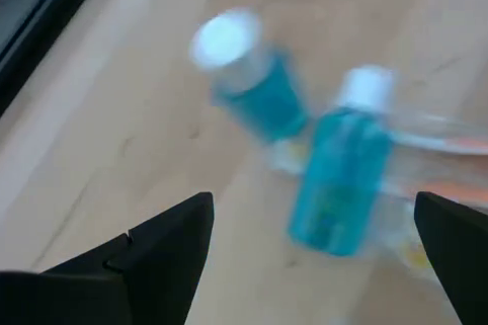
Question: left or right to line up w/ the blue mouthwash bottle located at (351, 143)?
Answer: right

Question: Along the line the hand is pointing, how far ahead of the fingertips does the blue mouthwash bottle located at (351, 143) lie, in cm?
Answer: 4.5 cm

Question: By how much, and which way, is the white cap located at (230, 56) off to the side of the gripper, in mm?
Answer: left by 28 mm

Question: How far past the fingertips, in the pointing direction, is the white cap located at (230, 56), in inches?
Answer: 0.7 in

